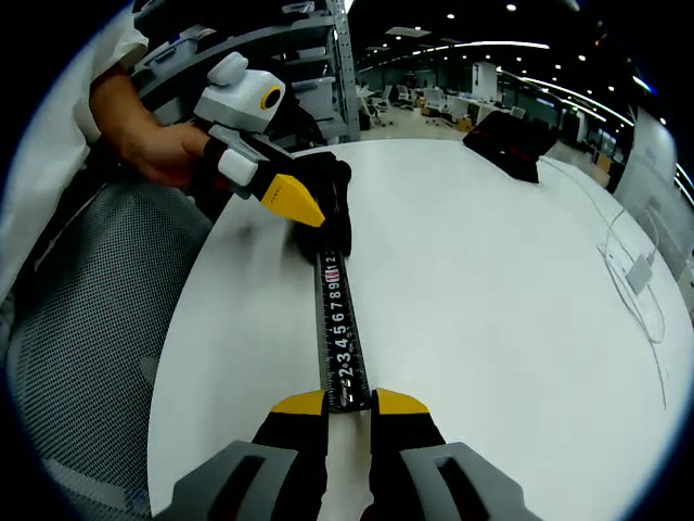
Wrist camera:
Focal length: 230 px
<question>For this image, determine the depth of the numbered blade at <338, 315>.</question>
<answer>0.142 m</answer>
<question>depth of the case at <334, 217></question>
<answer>0.181 m</answer>
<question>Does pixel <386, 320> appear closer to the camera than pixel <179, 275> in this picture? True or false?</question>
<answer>true</answer>
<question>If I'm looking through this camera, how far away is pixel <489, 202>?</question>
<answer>0.269 m</answer>
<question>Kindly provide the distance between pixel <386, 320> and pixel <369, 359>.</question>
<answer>0.033 m</answer>
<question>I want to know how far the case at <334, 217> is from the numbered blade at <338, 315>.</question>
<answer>0.081 m</answer>
